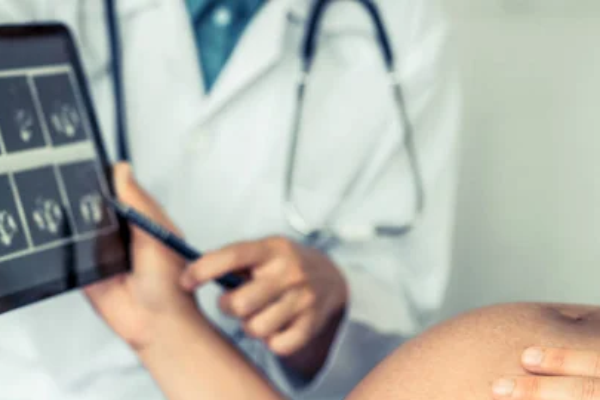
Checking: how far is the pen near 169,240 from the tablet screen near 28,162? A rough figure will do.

Around 119 millimetres.

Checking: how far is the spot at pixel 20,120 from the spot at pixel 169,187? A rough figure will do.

Around 238 millimetres.

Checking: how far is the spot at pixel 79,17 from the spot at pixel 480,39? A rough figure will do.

Around 434 millimetres.

